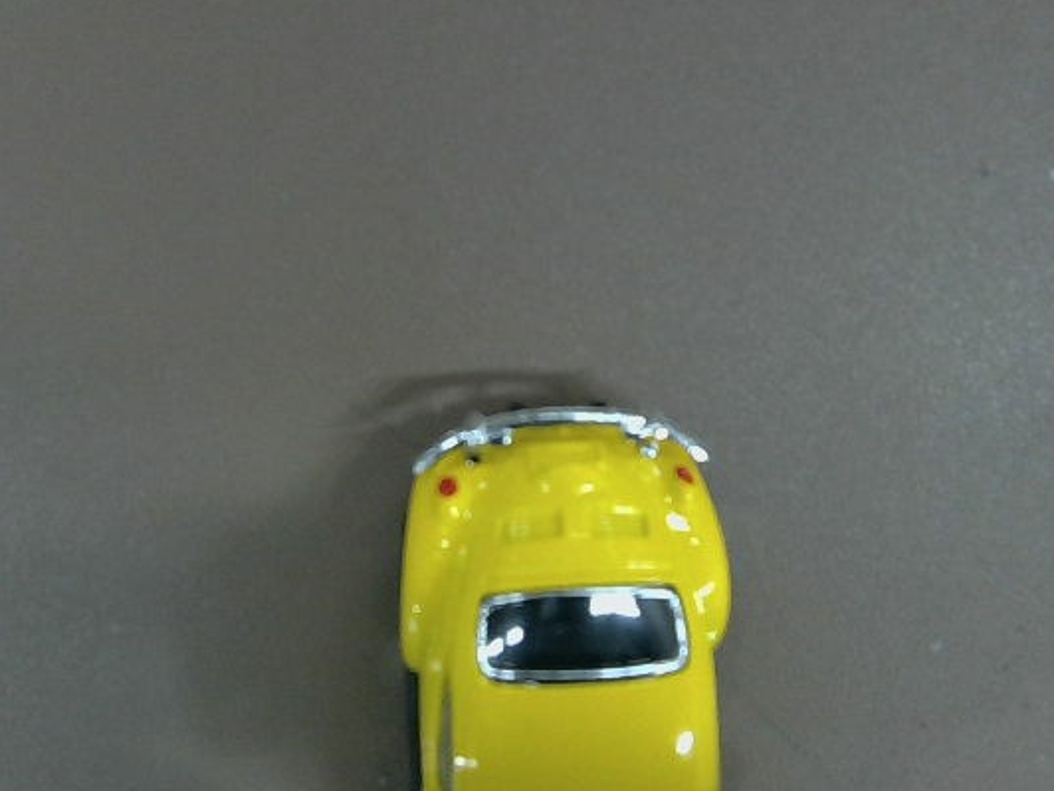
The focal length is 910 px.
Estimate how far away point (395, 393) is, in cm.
13.8
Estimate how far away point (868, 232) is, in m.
0.136
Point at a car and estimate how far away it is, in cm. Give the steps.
Position in the image: (565, 583)
Endpoints: (403, 656), (714, 656)
Span in pixels = 714 - 403 = 311 px
Real span ≈ 4.2 cm
Depth = focal length × real span / span in pixels = 910 × 4.2 / 311 = 12.3 cm
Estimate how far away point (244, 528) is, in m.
0.142
